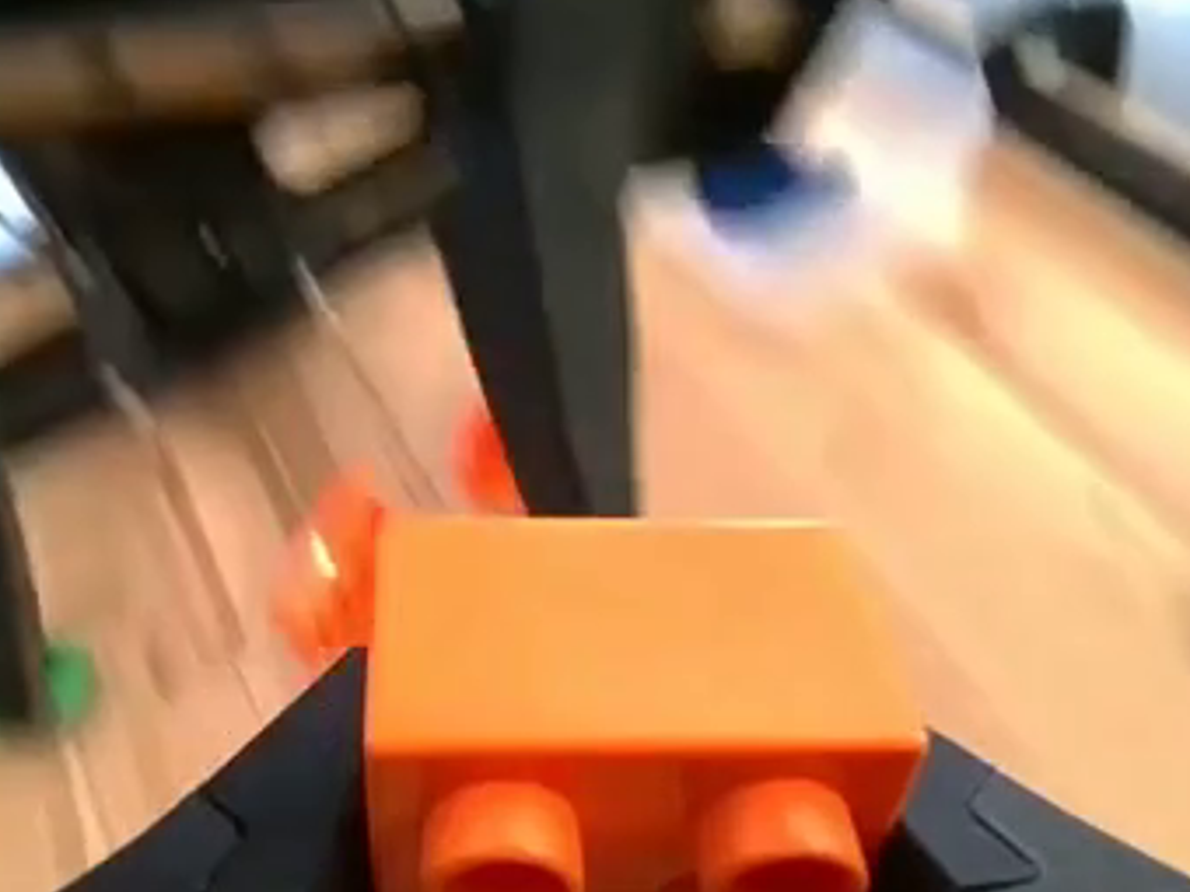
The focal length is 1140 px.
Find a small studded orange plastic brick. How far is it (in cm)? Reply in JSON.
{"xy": [645, 722], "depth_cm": 6.7}
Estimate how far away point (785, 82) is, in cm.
15.6
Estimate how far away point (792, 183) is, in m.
0.55
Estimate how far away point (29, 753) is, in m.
0.48
